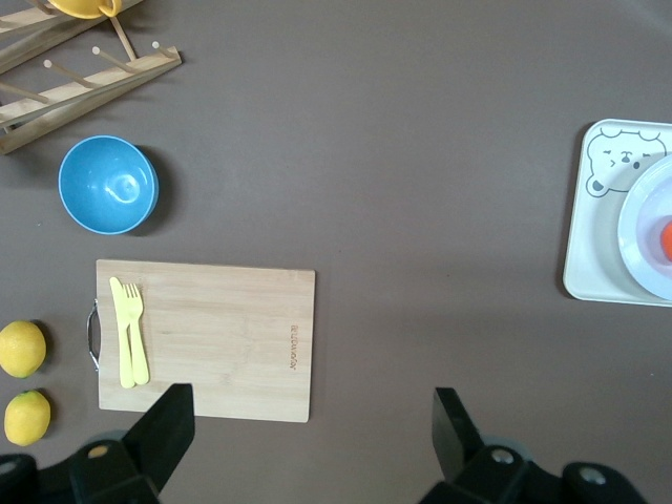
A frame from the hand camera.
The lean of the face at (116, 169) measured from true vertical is 71°.
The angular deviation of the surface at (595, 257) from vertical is 88°.
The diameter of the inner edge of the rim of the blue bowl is 0.122 m.
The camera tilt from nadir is 5°.
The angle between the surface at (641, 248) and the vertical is 89°.
